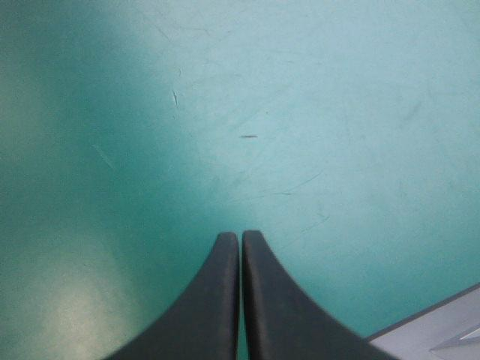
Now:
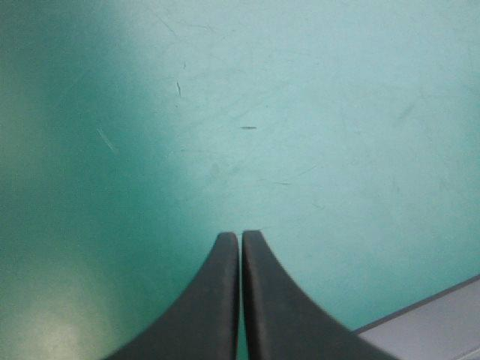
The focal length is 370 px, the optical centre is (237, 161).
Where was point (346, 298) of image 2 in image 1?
[353, 308]
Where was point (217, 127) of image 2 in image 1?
[216, 137]
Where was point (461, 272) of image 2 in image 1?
[469, 277]
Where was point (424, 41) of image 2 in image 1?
[431, 34]
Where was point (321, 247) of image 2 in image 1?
[327, 257]
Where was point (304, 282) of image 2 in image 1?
[310, 293]
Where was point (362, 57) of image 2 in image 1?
[366, 54]
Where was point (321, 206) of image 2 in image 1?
[326, 215]
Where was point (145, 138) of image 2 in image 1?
[143, 152]
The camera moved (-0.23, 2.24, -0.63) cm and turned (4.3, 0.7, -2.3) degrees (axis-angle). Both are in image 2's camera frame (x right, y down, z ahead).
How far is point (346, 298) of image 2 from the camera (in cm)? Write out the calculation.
Match in image 1: (353, 308)
Lens distortion: small
With the camera's turn undone = (353, 308) rotated by (-4.3, -0.7, 2.3) degrees = (345, 345)
Shift in y = 345 − 298 = 47 px
Pixels from centre = 345 − 161 = 184 px
Depth = (focal length × move down − pixels from centre × move ahead) ÷ shift = (370 × 2.24 − 184 × (-0.63)) ÷ 47 = (828.8 − (-115.92)) ÷ 47 = 944.72 ÷ 47 = 20.1 cm
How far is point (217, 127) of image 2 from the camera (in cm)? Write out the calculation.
Match in image 1: (216, 137)
Lens distortion: small
With the camera's turn undone = (216, 137) rotated by (-4.3, -0.7, 2.3) degrees = (212, 164)
Shift in y = 164 − 127 = 37 px
Pixels from centre = 164 − 161 = 3 px
Depth = (focal length × move down − pixels from centre × move ahead) ÷ shift = (370 × 2.24 − 3 × (-0.63)) ÷ 37 = (828.8 − (-1.89)) ÷ 37 = 830.69 ÷ 37 = 22.5 cm
